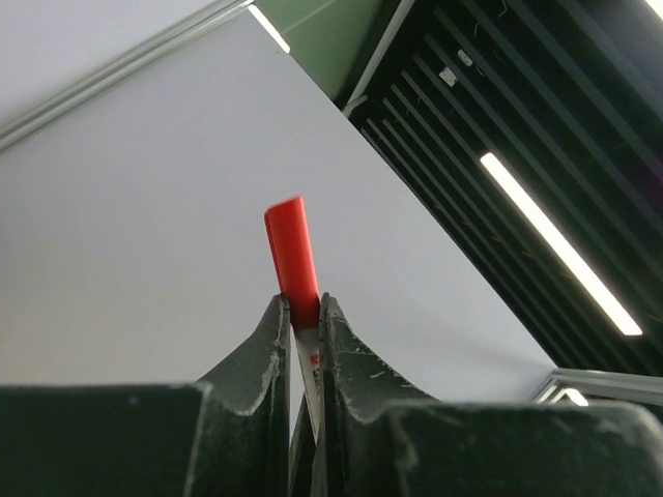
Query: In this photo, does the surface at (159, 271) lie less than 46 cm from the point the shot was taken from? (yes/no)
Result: No.
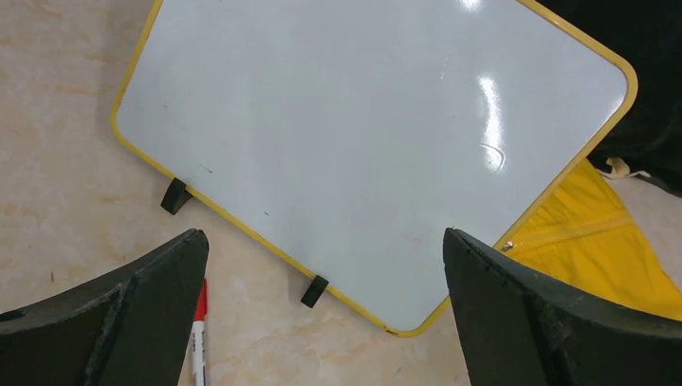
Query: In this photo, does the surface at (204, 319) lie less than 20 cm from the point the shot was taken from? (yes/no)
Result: No.
